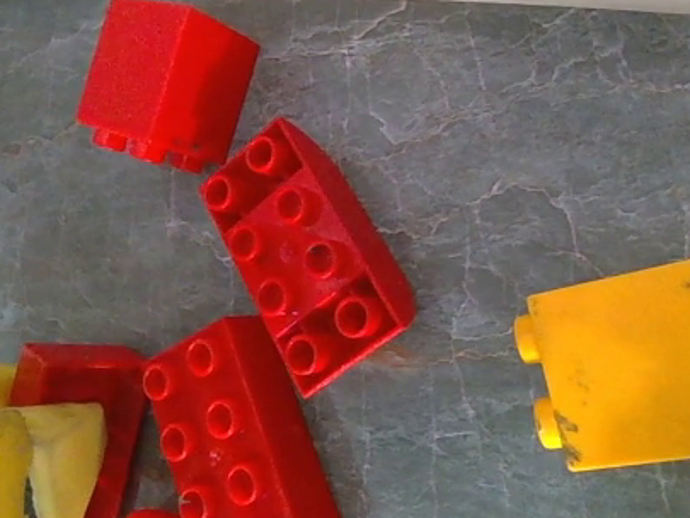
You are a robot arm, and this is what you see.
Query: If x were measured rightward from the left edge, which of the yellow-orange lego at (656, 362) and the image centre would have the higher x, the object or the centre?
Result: The object
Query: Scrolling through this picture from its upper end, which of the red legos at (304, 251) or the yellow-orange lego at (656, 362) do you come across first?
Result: The red legos
